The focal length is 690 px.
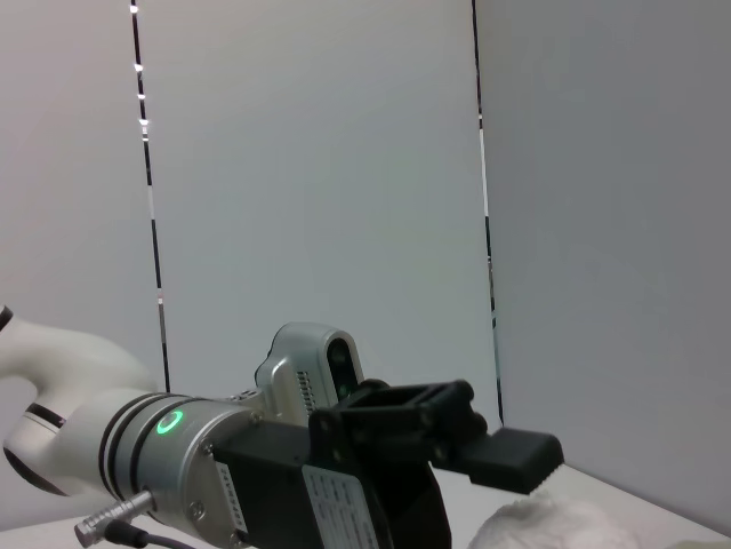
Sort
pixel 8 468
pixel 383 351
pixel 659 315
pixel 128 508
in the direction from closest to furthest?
pixel 128 508
pixel 659 315
pixel 8 468
pixel 383 351

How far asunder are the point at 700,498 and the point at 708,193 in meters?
0.261

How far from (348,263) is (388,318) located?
8.5cm

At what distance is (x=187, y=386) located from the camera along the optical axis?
0.787 meters

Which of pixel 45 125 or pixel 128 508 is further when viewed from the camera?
pixel 45 125

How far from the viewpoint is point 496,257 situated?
873 millimetres

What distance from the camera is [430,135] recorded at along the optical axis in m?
0.857

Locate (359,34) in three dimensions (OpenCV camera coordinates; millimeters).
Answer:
(-16, -287, 827)

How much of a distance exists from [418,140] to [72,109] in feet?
1.284

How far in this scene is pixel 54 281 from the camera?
2.435 ft

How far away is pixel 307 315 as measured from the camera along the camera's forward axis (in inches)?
32.36

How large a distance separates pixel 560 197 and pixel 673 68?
18.9 cm

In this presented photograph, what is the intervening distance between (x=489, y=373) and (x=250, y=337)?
310mm

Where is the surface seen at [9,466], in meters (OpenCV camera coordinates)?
(-0.378, 0.197, 0.727)

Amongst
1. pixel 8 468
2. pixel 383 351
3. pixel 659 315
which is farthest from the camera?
pixel 383 351

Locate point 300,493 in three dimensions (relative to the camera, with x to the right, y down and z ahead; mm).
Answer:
(-26, 79, 254)

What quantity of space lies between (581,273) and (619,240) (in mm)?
68

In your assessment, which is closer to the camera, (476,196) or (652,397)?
(652,397)

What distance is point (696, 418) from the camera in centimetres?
59.8

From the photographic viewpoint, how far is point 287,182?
31.85 inches

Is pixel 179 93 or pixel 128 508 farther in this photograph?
pixel 179 93

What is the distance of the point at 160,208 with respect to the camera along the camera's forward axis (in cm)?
77.1

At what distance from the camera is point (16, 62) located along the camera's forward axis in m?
0.722
